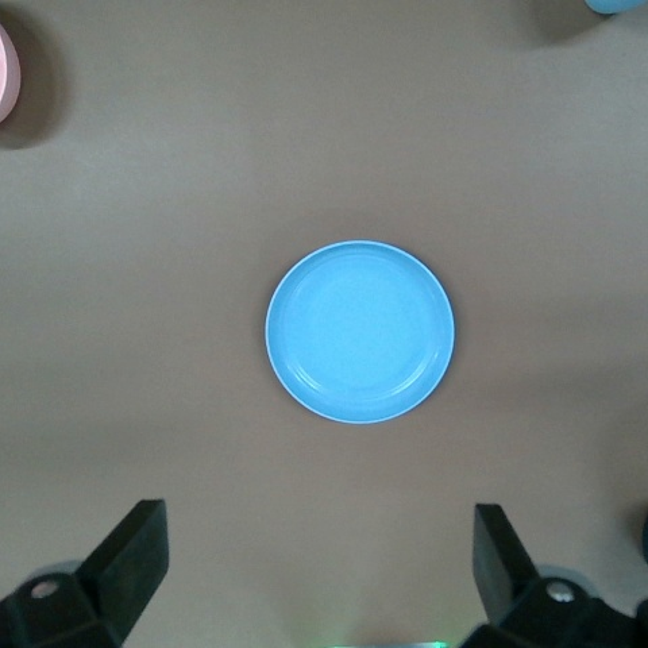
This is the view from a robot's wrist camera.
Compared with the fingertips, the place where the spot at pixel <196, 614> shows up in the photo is lower.
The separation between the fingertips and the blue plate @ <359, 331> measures 409 millimetres.
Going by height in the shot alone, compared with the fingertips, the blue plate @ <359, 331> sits higher.
